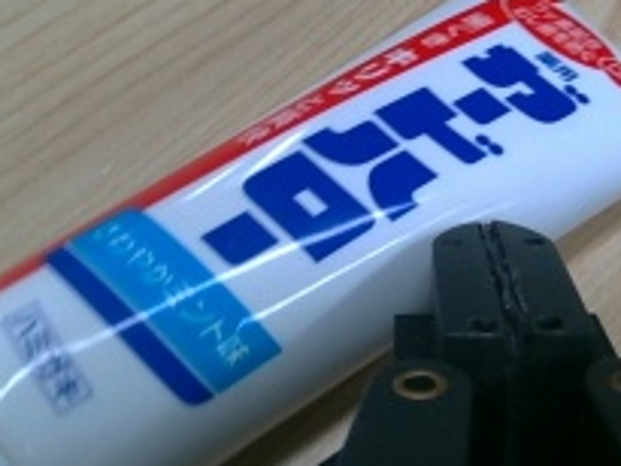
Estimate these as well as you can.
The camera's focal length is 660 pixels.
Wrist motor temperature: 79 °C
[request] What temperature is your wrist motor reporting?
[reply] 79 °C
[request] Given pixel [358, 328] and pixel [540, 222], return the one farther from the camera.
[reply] Pixel [540, 222], I'd say.
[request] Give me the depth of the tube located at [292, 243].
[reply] Somewhere near 11.0 cm.
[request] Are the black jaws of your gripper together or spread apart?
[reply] The black jaws are together, with only a thin seam between them.
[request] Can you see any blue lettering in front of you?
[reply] Yes, there is large blue lettering in view.
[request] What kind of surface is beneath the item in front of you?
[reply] a light wood-grain surface
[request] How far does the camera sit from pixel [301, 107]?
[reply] That's 11.5 cm.
